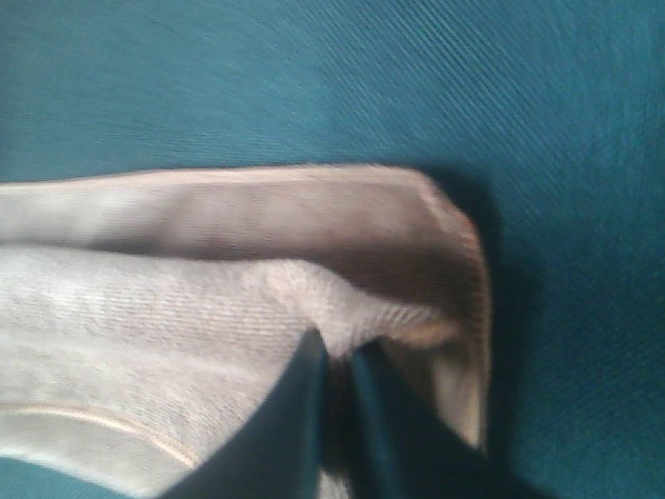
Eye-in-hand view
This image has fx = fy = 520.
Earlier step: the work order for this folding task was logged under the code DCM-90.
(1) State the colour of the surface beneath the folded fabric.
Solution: The surface is dark teal.
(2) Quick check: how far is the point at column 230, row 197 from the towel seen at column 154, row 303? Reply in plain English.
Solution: Close to 0.047 meters.
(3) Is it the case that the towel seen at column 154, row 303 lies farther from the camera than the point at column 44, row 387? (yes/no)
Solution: no
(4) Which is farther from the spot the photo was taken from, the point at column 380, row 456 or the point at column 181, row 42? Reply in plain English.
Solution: It's the point at column 181, row 42.
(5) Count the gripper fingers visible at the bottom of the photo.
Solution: Two fingers
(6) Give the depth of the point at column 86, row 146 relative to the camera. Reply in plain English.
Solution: It's about 0.220 meters away.
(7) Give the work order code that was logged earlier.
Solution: The work order code logged earlier was DCM-90.
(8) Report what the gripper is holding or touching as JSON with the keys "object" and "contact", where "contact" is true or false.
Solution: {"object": "folded cloth", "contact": true}
